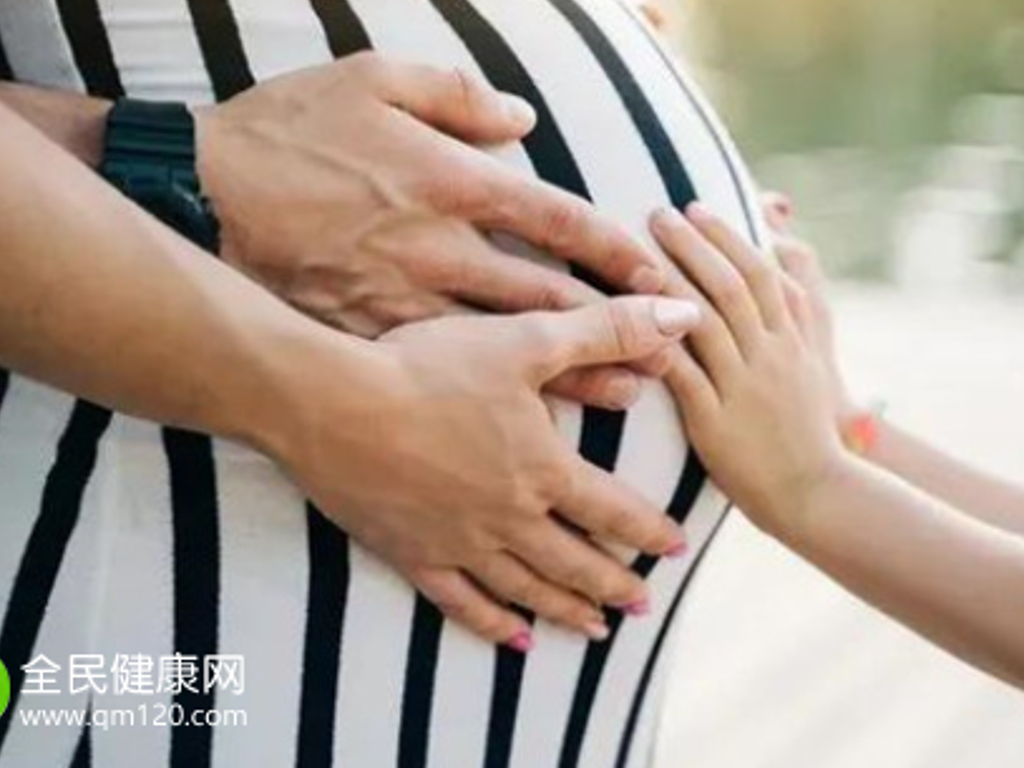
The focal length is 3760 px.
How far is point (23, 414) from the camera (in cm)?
135.6
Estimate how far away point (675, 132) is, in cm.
150.9
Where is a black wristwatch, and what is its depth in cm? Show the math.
Pixel: (159, 167)
Edge pixels: (122, 101), (212, 253)
Apparent size = √((212 - 122)² + (253 - 101)²) = 177 px
Physical size ≈ 6.3 cm
Depth = focal length · physical size / apparent size = 3760 · 6.3 / 177 = 133.8 cm
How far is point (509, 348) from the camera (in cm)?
136.9
